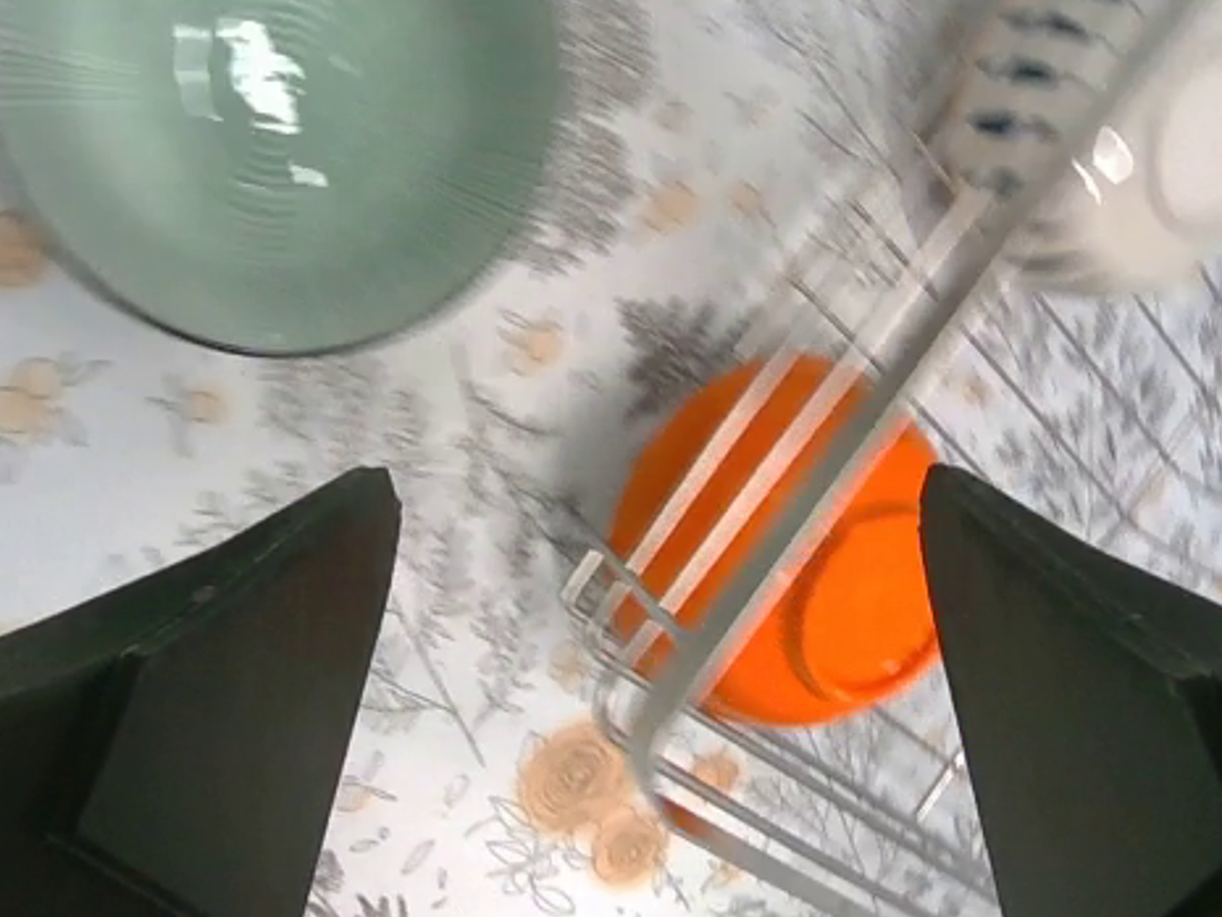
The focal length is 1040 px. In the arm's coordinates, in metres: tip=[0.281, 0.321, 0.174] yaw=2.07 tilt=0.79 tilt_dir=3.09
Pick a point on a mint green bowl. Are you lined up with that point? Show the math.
Mint green bowl: pixel (264, 61)
Spot straight below the gripper: (403, 317)
Offset right in the picture: about -0.034 m
Offset up in the picture: about 0.067 m
Picture right, in the arm's axes = (cos(yaw), sin(yaw)) = (cos(2.07), sin(2.07)) = (-0.479, 0.878)
Picture up, in the arm's axes = (-sin(yaw), cos(yaw)) = (-0.878, -0.479)
Move = offset right * picture right + offset up * picture up = -0.034 * (-0.479, 0.878) + 0.067 * (-0.878, -0.479) = (-0.043, -0.062) m
Goal = tip + move = (0.281, 0.321) + (-0.043, -0.062) = (0.238, 0.259) m
Distance to move = sqrt((-0.043)^2 + (-0.062)^2) = 0.075 m
Lined up (within 0.02 m)? 0.075 >= 0.02, so no
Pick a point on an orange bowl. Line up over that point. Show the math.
Orange bowl: pixel (842, 639)
Spot straight below the gripper: (403, 317)
Offset right in the picture: about 0.095 m
Offset up in the picture: about -0.083 m
Picture right, in the arm's axes = (cos(yaw), sin(yaw)) = (cos(2.07), sin(2.07)) = (-0.479, 0.878)
Picture up, in the arm's axes = (-sin(yaw), cos(yaw)) = (-0.878, -0.479)
Move = offset right * picture right + offset up * picture up = 0.095 * (-0.479, 0.878) + (-0.083) * (-0.878, -0.479) = (0.027, 0.123) m
Goal = tip + move = (0.281, 0.321) + (0.027, 0.123) = (0.308, 0.444) m
Distance to move = sqrt(0.027^2 + 0.123^2) = 0.126 m
Lined up before the move (within 0.02 m)? 0.126 >= 0.02, so no
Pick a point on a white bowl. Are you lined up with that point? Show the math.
White bowl: pixel (1170, 179)
Spot straight below the gripper: (403, 317)
Offset right in the picture: about 0.203 m
Offset up in the picture: about 0.036 m
Picture right, in the arm's axes = (cos(yaw), sin(yaw)) = (cos(2.07), sin(2.07)) = (-0.479, 0.878)
Picture up, in the arm's axes = (-sin(yaw), cos(yaw)) = (-0.878, -0.479)
Move = offset right * picture right + offset up * picture up = 0.203 * (-0.479, 0.878) + 0.036 * (-0.878, -0.479) = (-0.129, 0.161) m
Goal = tip + move = (0.281, 0.321) + (-0.129, 0.161) = (0.152, 0.482) m
Distance to move = sqrt((-0.129)^2 + 0.161^2) = 0.206 m
Lined up (within 0.02 m)? 0.206 >= 0.02, so no
